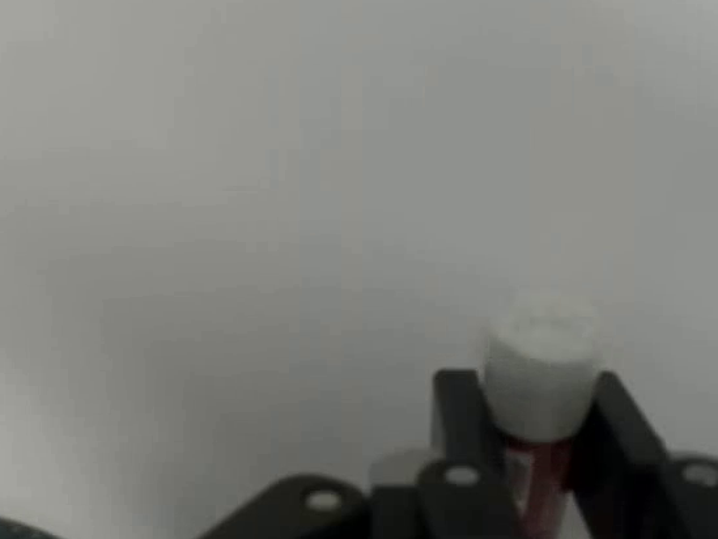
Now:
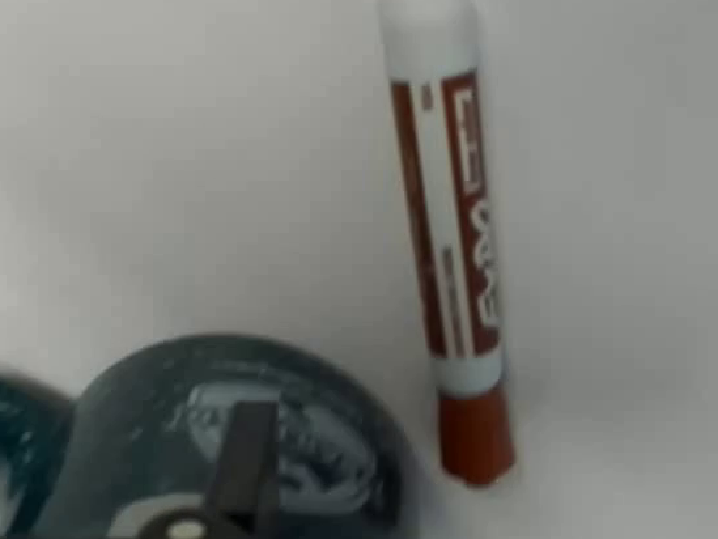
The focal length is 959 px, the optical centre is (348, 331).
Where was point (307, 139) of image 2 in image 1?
[21, 300]
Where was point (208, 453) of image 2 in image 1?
out of view
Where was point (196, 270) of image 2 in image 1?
out of view
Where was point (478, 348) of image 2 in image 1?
hidden
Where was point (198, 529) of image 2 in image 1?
on the gripper
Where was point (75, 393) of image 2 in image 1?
out of view
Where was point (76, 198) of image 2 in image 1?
out of view
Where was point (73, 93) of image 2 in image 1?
out of view
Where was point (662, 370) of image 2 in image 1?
out of view
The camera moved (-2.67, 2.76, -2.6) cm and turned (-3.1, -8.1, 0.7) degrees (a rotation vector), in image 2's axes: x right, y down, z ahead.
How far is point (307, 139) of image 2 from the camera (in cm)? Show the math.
Same point in image 1: (21, 300)
Lens distortion: small
Without the rotation = (21, 300) rotated by (3.1, 8.1, -0.7) degrees = (165, 253)
Parallax in x = 165 - 307 = -142 px
Pixels from centre = 165 - 348 = -183 px
Depth = (focal length * move right - pixels from centre * move ahead) / parallax = (959 * (-2.67) - (-183) * (-2.6)) / (-142) = (-2560.53 - 475.8) / (-142) = -3036.33 / (-142) = 21.4 cm
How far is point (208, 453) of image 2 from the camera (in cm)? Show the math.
Same point in image 1: out of view, so can't triangulate
Depth by eye: about 18.6 cm
